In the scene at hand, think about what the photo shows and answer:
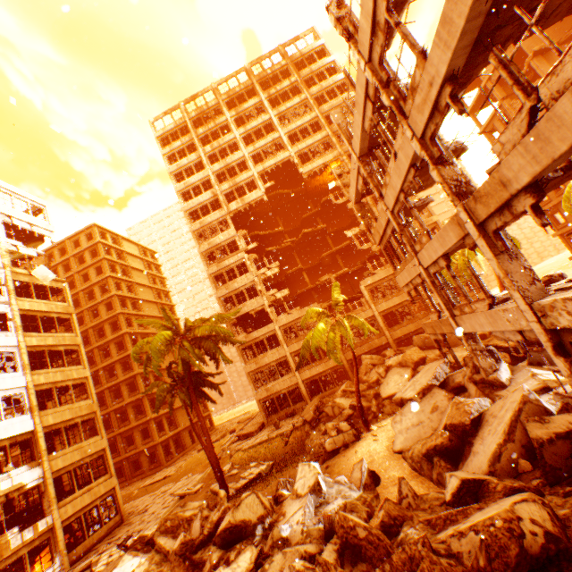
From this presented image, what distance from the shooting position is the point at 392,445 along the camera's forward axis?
40.2 feet

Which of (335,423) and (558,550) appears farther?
(335,423)

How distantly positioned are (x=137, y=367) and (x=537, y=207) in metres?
43.8

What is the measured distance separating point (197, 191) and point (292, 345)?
886 inches

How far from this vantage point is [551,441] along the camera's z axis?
6141 millimetres

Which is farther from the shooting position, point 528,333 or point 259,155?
point 259,155

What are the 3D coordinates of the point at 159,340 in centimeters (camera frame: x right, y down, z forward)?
(-784, 341, 1773)

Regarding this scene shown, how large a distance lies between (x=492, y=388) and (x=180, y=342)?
16.8 m

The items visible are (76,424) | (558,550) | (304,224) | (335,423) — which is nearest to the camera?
(558,550)

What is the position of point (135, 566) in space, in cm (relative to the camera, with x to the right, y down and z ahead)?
(-513, 954, 973)

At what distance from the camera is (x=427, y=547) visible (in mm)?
4387

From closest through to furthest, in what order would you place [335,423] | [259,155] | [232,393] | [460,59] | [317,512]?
[460,59], [317,512], [335,423], [259,155], [232,393]

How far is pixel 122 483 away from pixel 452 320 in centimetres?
4374

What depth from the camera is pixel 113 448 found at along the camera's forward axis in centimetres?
4178

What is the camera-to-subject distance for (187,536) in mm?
8680

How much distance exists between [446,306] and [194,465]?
29.4 meters

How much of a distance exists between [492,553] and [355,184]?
15.8 m

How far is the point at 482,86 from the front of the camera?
33.1 meters

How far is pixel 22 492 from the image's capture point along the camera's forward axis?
1723cm

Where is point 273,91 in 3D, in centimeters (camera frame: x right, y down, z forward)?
(-153, -2464, 3625)

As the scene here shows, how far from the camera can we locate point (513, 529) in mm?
3914

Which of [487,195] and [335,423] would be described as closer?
[487,195]

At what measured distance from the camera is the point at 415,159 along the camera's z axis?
30.8 feet
